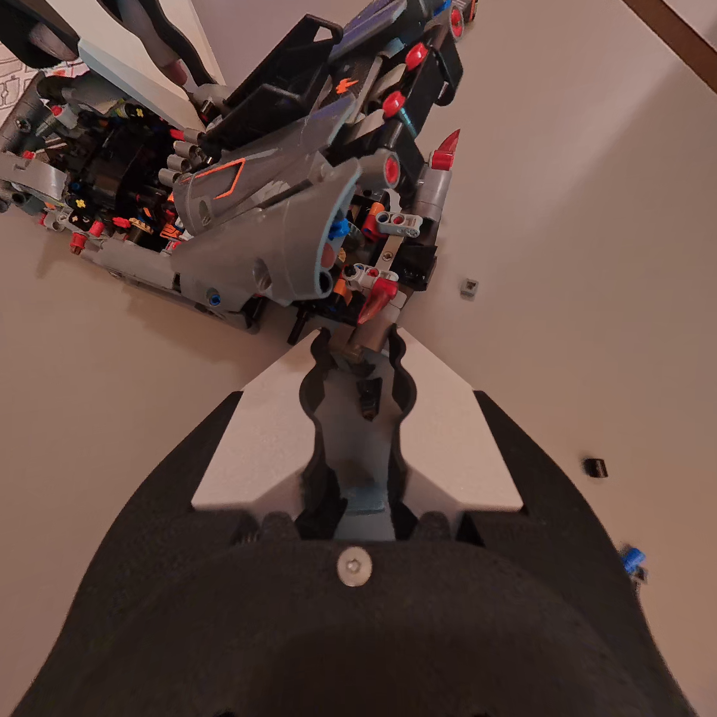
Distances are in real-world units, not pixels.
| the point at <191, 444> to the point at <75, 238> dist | 0.192 m |
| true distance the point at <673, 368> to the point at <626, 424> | 0.039 m |
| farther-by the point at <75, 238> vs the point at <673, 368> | 0.027 m |
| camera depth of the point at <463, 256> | 0.180 m |
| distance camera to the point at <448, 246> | 0.182 m |
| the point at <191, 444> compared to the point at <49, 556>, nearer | the point at <191, 444> |
